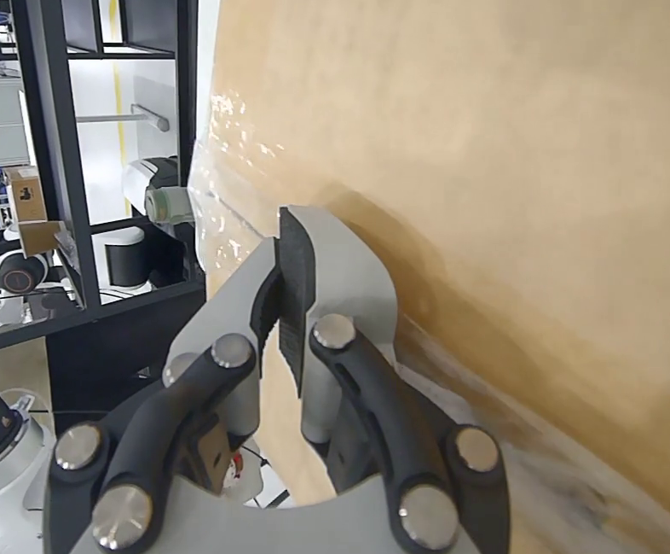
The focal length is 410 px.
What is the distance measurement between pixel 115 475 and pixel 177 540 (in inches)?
0.52

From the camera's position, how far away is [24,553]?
1.103ft

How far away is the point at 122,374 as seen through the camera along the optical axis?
751 millimetres

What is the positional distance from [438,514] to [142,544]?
4.1cm

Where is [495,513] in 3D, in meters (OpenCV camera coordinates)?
(0.024, 0.036, 0.069)

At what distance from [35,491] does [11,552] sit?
5.3 cm

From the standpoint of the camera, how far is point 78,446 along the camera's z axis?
70 millimetres

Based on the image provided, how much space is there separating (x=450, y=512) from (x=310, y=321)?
4.3 cm

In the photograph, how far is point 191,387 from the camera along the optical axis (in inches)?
3.06

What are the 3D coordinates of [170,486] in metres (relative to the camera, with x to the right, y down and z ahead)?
(-0.025, 0.033, 0.066)

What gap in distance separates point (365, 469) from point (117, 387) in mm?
793

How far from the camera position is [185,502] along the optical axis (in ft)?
0.211

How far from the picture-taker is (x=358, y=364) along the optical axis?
8.0cm

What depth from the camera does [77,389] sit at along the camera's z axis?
71.1 centimetres

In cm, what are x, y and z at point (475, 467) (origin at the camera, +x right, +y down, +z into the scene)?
(2.2, 3.0, 7.2)

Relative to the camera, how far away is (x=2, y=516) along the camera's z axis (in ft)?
1.055

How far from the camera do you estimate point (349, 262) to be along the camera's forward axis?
0.098m
